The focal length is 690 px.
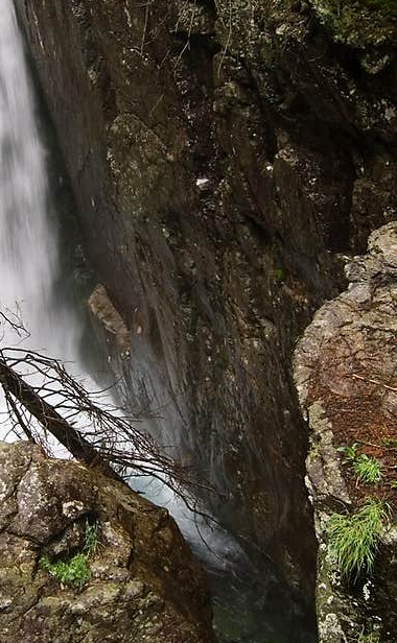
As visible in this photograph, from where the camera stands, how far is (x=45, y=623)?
4.94m

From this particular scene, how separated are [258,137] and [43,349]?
21.8 ft

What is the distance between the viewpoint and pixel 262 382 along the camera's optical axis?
703 cm

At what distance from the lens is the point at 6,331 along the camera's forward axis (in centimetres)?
1202

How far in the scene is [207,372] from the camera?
27.1 ft

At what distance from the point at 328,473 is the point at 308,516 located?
2614mm

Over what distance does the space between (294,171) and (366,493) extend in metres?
3.38

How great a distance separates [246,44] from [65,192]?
6887mm

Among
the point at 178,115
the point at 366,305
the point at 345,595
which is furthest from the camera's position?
the point at 178,115

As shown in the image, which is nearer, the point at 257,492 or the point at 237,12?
the point at 237,12

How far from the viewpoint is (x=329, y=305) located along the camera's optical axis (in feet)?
15.1

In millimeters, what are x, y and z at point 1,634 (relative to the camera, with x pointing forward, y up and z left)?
(4860, -2391, 1497)

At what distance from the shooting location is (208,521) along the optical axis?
810cm

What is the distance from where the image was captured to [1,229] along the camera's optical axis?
40.2 ft

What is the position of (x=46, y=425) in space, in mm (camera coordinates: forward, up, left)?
(6577, -1039, 1504)

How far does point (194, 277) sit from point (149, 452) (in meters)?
2.17

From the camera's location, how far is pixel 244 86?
644 cm

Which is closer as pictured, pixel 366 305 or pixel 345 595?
pixel 345 595

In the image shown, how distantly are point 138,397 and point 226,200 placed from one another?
4.38m

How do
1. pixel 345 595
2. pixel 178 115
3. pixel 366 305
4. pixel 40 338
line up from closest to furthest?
pixel 345 595 → pixel 366 305 → pixel 178 115 → pixel 40 338

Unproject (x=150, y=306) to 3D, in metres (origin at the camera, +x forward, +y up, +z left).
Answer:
(9.64, 0.17, 0.69)

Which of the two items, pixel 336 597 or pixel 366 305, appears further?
pixel 366 305

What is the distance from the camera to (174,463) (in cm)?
684
